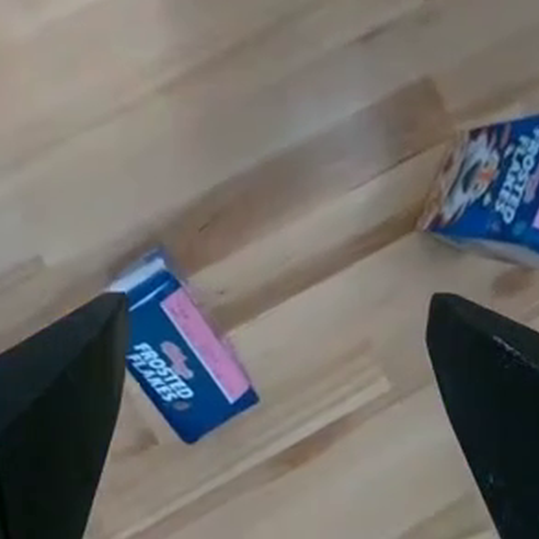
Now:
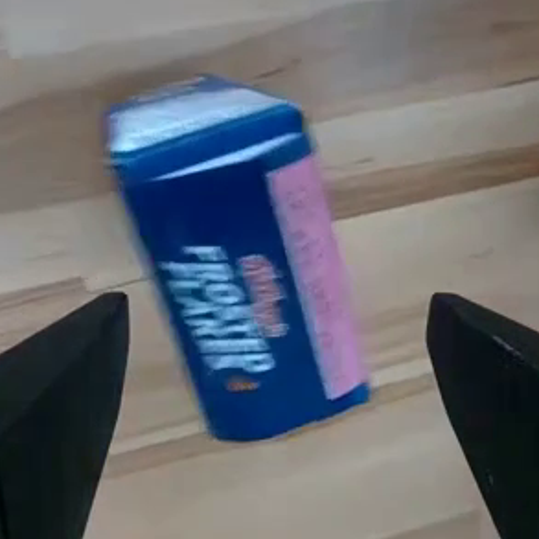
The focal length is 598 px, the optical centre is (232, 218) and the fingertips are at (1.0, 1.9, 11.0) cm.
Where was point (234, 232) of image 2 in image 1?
[157, 332]
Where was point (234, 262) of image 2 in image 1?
[157, 347]
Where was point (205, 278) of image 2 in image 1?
[146, 358]
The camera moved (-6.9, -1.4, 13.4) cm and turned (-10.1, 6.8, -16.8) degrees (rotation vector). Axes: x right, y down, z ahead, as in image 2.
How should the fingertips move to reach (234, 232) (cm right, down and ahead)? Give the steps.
In image 1: (157, 332)
Lens distortion: small
Corrected for the turn = (157, 332) rotated by (10.1, -6.8, 16.8) degrees = (71, 191)
Parallax in x = 71 - 234 = -163 px
Pixels from centre = 71 - 232 = -161 px
Depth = (focal length * move right - pixels from centre * move ahead) / parallax = (598 * (-6.9) - (-161) * 13.4) / (-163) = (-4126.2 - (-2157.4)) / (-163) = -1968.8 / (-163) = 12.1 cm
Right of the camera = (x - centre x) * depth / focal length = (234 - 232) * 12.1 / 598 = 0.0 cm
Down from the camera = (y - centre y) * depth / focal length = (232 - 218) * 12.1 / 598 = 0.3 cm
Offset = (right, down, depth) - fingertips = (0.0, 0.3, 12.1) - (1.0, 1.9, 11.0) = (-1.0, -1.6, 1.1) cm
Between the fingers? no
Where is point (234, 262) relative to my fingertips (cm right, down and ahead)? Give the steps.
In image 1: (157, 347)
Lens distortion: small
Corrected for the turn = (157, 347) rotated by (10.1, -6.8, 16.8) degrees = (67, 205)
Parallax in x = 67 - 234 = -167 px
Pixels from centre = 67 - 232 = -165 px
Depth = (focal length * move right - pixels from centre * move ahead) / parallax = (598 * (-6.9) - (-165) * 13.4) / (-167) = (-4126.2 - (-2211)) / (-167) = -1915.2 / (-167) = 11.5 cm
Right of the camera = (x - centre x) * depth / focal length = (234 - 232) * 11.5 / 598 = 0.0 cm
Down from the camera = (y - centre y) * depth / focal length = (262 - 218) * 11.5 / 598 = 0.8 cm
Offset = (right, down, depth) - fingertips = (0.0, 0.8, 11.5) - (1.0, 1.9, 11.0) = (-1.0, -1.1, 0.5) cm
Between the fingers? maybe
